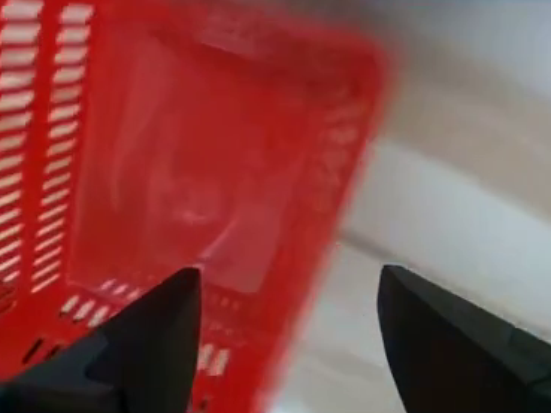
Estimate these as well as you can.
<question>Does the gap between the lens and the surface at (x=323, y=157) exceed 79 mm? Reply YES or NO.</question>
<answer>YES.</answer>
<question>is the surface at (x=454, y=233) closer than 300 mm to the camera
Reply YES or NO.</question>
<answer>YES.</answer>
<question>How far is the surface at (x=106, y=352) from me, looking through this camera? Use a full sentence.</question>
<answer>Measured from the camera, the surface at (x=106, y=352) is 64 mm away.</answer>
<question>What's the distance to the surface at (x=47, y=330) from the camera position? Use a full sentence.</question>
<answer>The estimated depth of the surface at (x=47, y=330) from the camera is 207 mm.</answer>
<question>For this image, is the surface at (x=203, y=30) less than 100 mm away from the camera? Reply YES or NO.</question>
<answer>NO.</answer>
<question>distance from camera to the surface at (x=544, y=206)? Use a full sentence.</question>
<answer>Looking through the camera, the surface at (x=544, y=206) is about 197 mm away.</answer>
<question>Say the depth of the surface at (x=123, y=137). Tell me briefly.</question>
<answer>The depth at the surface at (x=123, y=137) is 196 mm.</answer>
